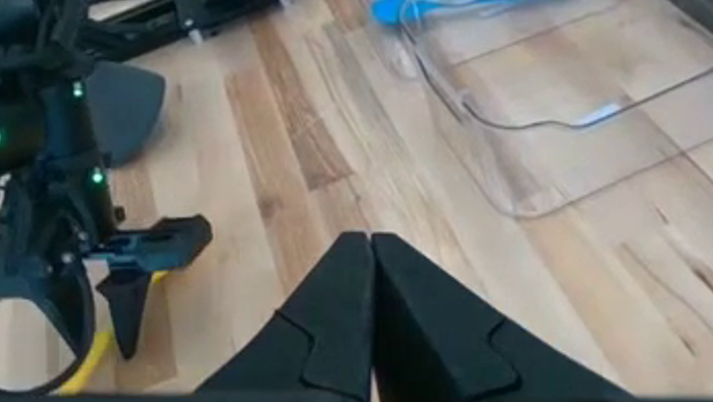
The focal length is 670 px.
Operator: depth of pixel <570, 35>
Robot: ~23.5 in
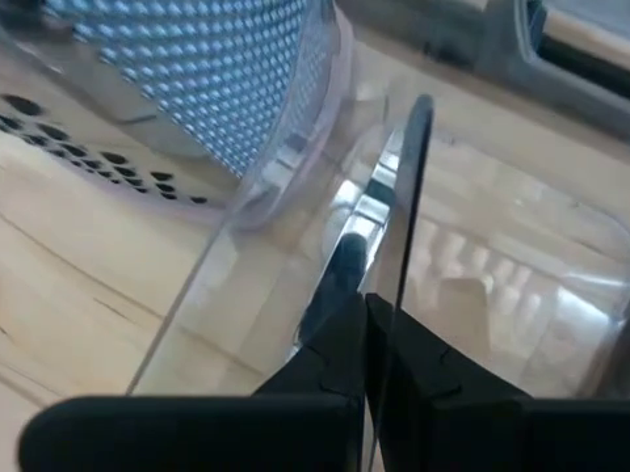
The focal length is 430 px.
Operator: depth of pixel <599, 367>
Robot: ~7.3 in
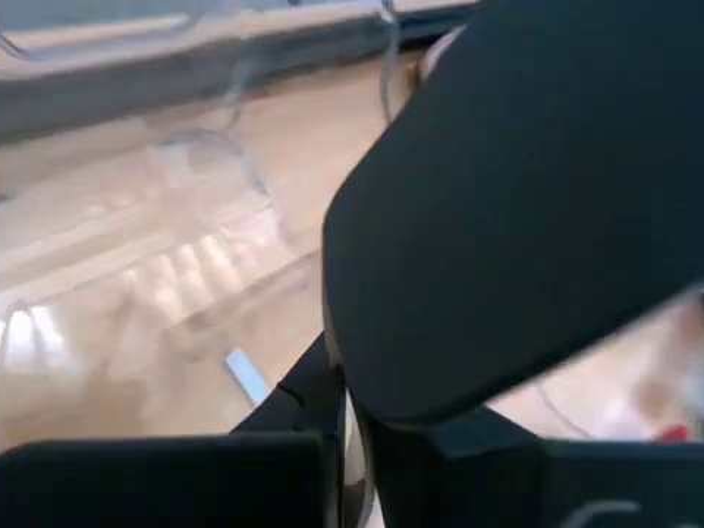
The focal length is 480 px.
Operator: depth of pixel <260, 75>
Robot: ~9.9 in
